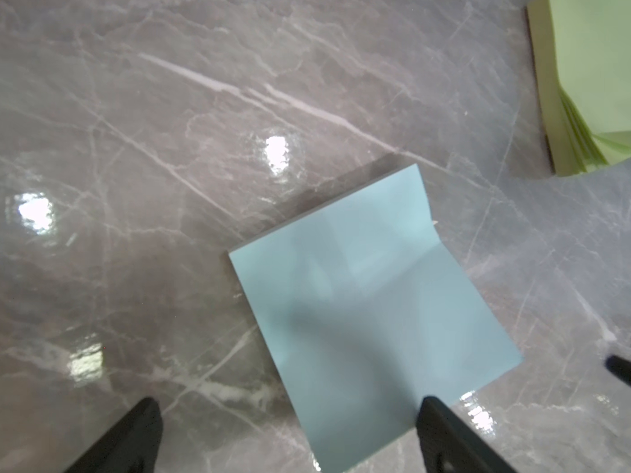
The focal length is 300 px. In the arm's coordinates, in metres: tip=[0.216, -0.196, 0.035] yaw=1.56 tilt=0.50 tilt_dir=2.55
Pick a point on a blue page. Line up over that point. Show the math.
Blue page: pixel (380, 329)
Going straight down, the gripper lands at: (290, 410)
Offset right in the image ≈ 0.033 m
Offset up in the image ≈ 0.021 m
Image right, in the arm's axes = (cos(yaw), sin(yaw)) = (cos(1.56), sin(1.56)) = (0.011, 1.000)
Image up, in the arm's axes = (-sin(yaw), cos(yaw)) = (-1.000, 0.011)
Move = offset right * image right + offset up * image up = 0.033 * (0.011, 1.000) + 0.021 * (-1.000, 0.011) = (-0.021, 0.033) m
New position = tip + move = (0.216, -0.196) + (-0.021, 0.033) = (0.195, -0.163) m
Distance to move = sqrt((-0.021)^2 + 0.033^2) = 0.039 m
Lined up to begin with (within 0.02 m)? 0.039 >= 0.02, so no
